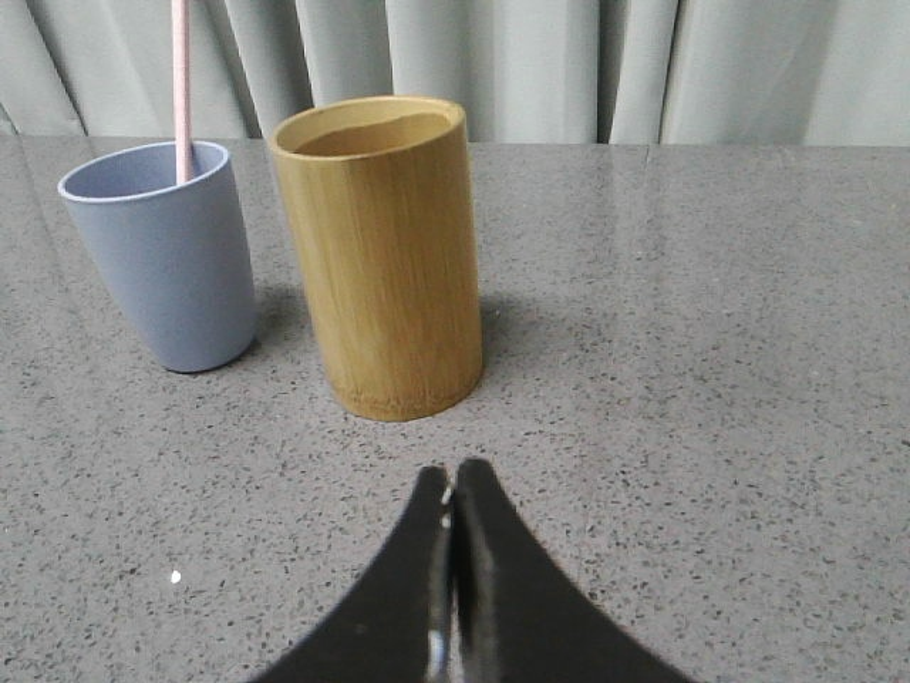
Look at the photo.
In the real world, the longest dimension of the blue cup is about 119 millimetres.
